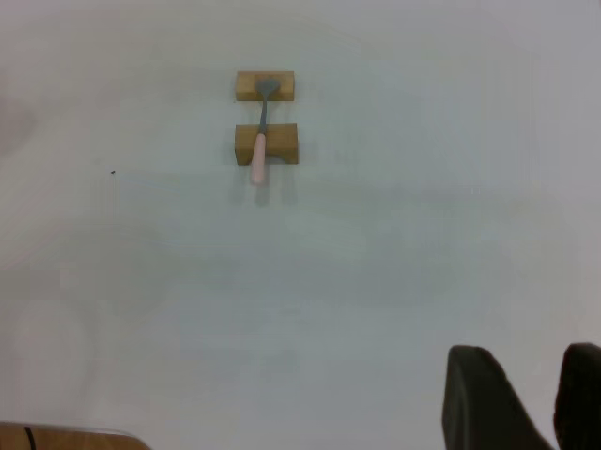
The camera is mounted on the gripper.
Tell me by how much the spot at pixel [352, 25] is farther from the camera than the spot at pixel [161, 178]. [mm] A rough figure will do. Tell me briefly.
Roughly 100 millimeters.

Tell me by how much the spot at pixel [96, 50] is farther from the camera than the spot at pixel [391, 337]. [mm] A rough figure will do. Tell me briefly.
Roughly 164 millimeters.

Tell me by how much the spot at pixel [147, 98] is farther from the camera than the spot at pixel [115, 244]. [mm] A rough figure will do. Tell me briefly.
Roughly 84 millimeters.

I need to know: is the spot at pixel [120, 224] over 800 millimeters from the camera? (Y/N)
N

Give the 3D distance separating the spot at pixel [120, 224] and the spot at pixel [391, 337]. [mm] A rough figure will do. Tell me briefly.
Somewhere around 265 millimeters.

